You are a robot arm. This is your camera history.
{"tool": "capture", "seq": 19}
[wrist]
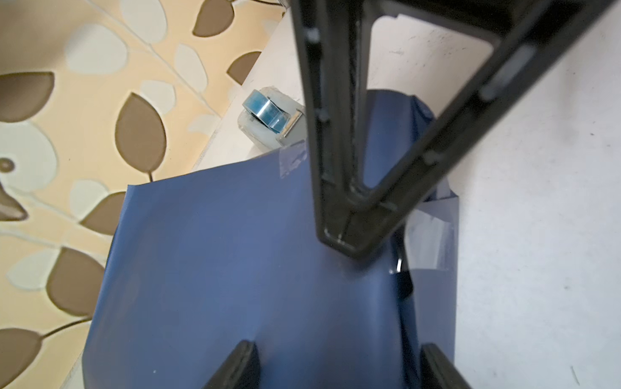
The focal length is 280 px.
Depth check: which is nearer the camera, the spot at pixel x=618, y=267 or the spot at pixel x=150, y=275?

The spot at pixel x=618, y=267.

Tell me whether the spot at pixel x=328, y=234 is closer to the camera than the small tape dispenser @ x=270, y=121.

Yes.

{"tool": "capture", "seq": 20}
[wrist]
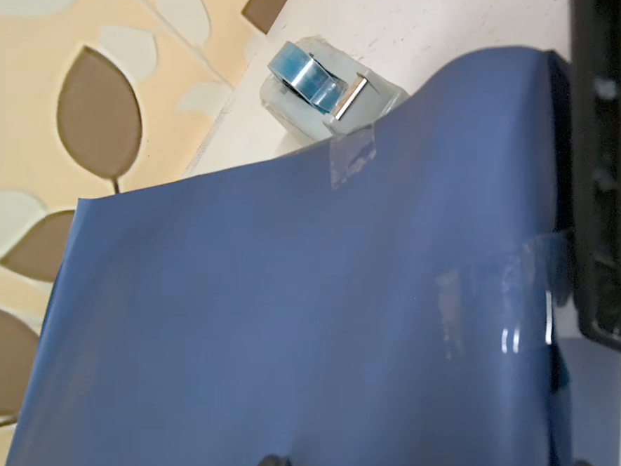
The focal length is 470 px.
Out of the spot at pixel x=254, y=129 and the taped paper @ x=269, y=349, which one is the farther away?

The spot at pixel x=254, y=129.

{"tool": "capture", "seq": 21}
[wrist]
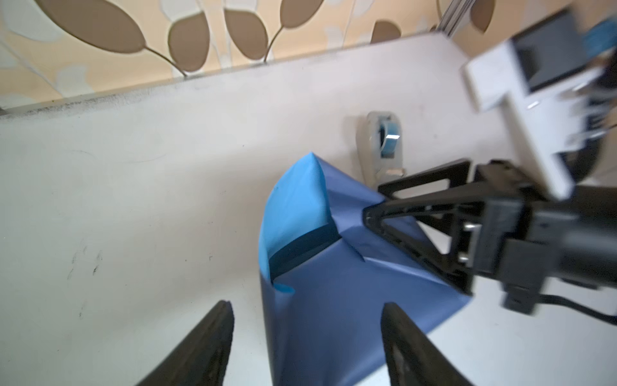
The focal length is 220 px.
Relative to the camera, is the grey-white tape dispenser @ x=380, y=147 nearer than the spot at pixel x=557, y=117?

No.

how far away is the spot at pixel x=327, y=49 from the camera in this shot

About 0.498 metres.

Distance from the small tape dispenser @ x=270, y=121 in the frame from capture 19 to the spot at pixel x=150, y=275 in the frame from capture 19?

About 0.160 metres.

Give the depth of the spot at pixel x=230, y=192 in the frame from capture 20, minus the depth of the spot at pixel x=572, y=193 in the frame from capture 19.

0.066 metres.

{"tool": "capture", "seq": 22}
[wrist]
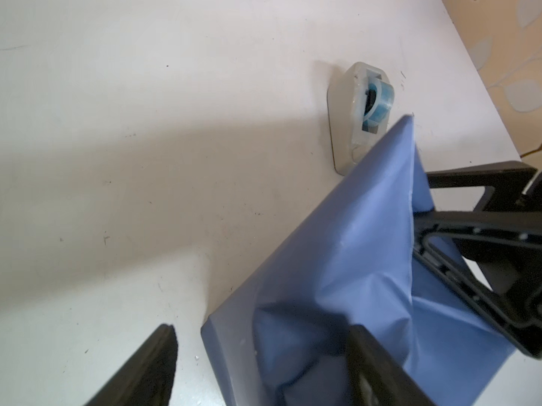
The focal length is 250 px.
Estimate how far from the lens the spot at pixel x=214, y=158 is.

About 0.241 metres.

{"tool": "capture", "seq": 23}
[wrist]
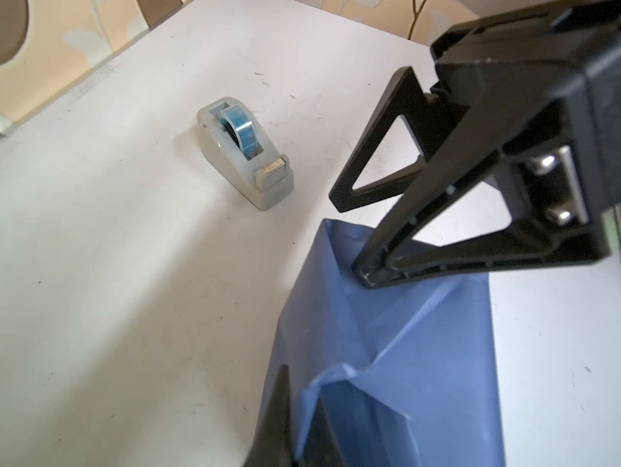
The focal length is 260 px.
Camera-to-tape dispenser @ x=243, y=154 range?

About 0.266 metres.

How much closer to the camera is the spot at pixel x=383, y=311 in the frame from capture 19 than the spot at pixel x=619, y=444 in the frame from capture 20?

0.035 metres.

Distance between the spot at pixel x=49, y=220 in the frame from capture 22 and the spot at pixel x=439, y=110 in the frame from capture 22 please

About 0.516 metres.

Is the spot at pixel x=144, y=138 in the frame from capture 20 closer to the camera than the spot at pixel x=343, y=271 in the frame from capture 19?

No.

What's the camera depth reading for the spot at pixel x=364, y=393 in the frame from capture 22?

About 0.081 metres.

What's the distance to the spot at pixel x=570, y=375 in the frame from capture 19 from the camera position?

About 0.096 metres.

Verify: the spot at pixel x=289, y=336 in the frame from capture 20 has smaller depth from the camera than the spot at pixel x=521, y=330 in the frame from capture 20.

No.

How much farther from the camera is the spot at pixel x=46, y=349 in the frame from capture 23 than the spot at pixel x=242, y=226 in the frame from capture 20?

0.027 metres.

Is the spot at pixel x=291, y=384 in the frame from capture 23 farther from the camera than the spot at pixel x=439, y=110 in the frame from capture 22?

No.

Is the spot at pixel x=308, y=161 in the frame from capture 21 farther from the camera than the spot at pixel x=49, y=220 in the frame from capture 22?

No.

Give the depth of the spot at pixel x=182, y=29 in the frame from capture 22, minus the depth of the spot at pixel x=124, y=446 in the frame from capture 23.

0.083 metres.

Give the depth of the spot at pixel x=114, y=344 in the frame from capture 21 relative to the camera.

About 0.226 metres.

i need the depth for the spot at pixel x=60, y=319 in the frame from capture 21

About 0.232 metres.

